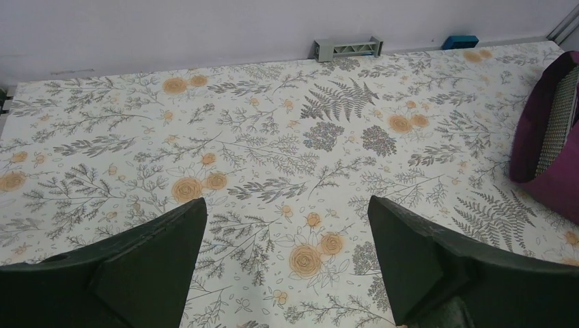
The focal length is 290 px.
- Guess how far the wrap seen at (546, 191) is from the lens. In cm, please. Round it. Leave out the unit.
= 40
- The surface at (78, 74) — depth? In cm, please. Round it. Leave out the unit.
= 49
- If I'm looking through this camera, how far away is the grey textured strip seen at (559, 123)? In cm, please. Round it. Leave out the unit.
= 49
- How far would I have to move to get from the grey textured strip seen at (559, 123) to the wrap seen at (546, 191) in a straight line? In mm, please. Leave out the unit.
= 176
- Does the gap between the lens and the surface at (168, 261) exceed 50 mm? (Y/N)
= Y.
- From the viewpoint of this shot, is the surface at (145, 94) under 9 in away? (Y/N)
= N.
